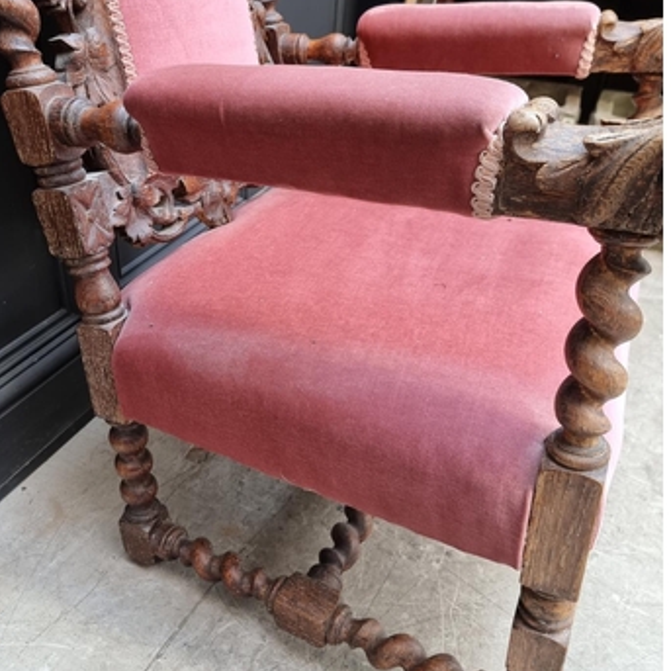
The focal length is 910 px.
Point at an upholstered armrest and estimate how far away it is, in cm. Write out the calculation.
Pixel: (402, 143)
Edge pixels: (124, 100), (660, 178)
Size in the image = √((660 − 124)² + (178 − 100)²) = 542 px
True size ≈ 47.6 cm
Distance = focal length × true size / size in the image = 910 × 47.6 / 542 = 79.9 cm
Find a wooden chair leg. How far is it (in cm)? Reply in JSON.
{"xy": [566, 501], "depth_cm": 89.8}
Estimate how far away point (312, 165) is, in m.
0.857
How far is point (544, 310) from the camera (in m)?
1.053
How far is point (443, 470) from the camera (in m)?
0.924
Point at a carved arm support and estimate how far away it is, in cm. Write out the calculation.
Pixel: (581, 171)
Edge pixels: (501, 157), (662, 186)
Size in the image = √((662 − 501)² + (186 − 157)²) = 164 px
True size ≈ 13.8 cm
Distance = focal length × true size / size in the image = 910 × 13.8 / 164 = 76.6 cm
